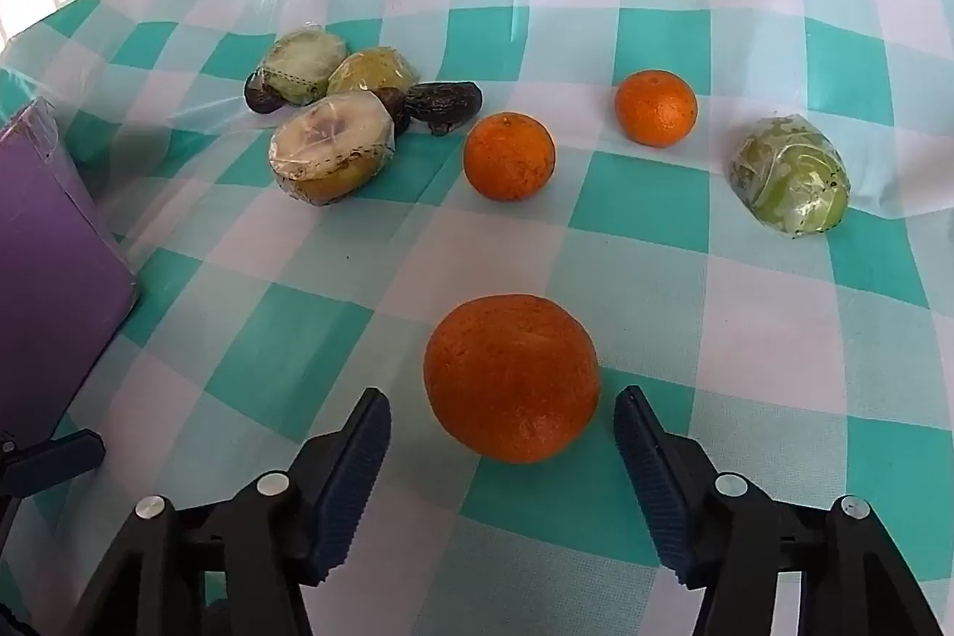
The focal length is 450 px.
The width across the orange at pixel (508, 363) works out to 4.2 centimeters.
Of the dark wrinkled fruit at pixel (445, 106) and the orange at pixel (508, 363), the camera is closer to the orange.
